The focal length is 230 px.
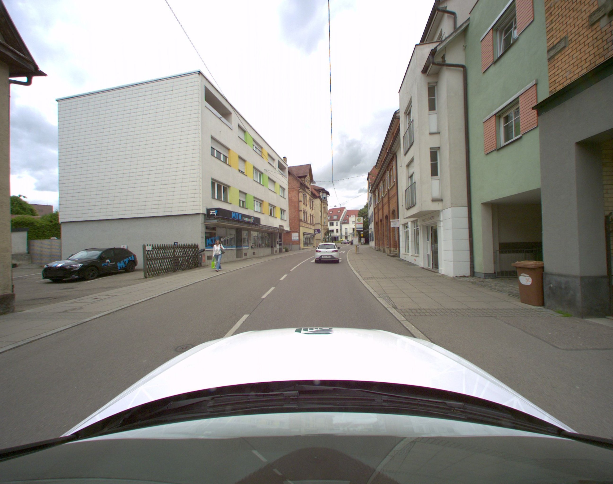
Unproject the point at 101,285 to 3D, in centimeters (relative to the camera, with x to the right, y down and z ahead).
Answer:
(-926, 194, 1013)

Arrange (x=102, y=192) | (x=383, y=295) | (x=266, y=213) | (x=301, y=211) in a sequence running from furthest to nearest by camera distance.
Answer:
(x=301, y=211) → (x=266, y=213) → (x=102, y=192) → (x=383, y=295)

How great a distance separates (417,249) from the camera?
1370cm

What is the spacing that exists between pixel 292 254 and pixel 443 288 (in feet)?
68.5

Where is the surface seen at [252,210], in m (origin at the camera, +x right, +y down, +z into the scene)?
(-5.60, -2.90, 22.04)

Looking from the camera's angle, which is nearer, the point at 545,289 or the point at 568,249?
the point at 568,249

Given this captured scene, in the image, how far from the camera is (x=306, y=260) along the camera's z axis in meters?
18.4

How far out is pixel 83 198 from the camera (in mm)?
17024

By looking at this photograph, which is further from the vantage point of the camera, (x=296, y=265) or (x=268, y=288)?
(x=296, y=265)

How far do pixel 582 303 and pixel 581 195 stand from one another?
76.4 inches

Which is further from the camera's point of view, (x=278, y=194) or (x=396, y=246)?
(x=278, y=194)

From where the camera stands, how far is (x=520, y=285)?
509 cm

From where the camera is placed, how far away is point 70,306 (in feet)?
19.4

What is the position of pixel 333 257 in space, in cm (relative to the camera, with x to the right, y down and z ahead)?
(152, 108, 1529)

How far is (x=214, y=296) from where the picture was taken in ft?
22.1

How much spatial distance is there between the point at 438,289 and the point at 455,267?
8.09ft

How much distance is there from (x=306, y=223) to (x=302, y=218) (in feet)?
8.70

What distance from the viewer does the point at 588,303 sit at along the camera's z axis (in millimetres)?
4114

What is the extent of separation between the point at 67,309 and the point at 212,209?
34.3 ft

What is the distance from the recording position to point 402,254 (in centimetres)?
1629

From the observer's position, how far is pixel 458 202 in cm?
872

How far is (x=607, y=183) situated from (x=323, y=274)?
28.0ft

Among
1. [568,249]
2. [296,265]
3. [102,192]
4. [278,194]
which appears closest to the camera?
[568,249]
